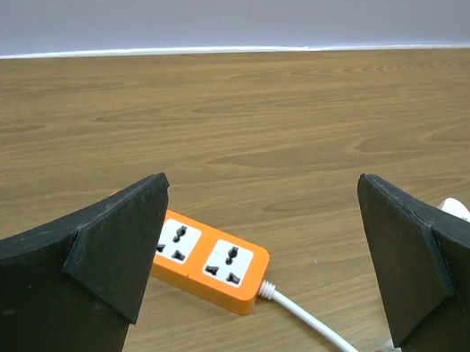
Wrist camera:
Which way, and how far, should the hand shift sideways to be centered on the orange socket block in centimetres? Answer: 6.3 cm to the left
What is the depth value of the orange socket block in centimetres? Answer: 29.4 cm
